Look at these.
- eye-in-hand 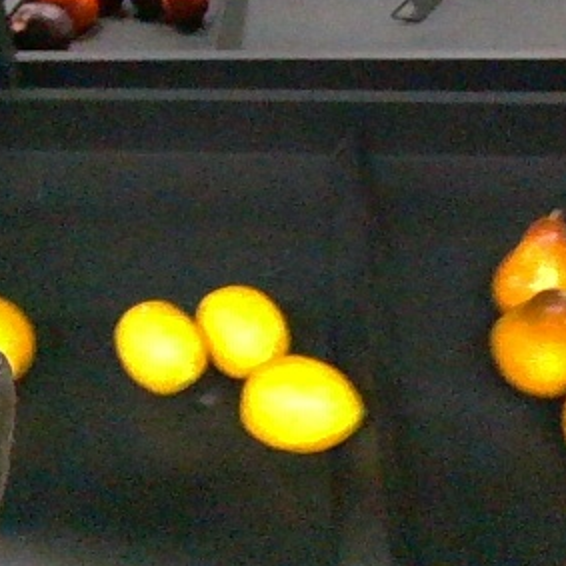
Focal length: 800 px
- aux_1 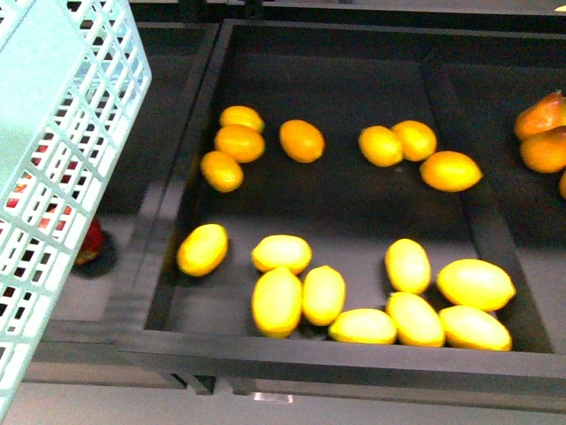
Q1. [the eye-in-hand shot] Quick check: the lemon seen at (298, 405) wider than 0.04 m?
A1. Yes.

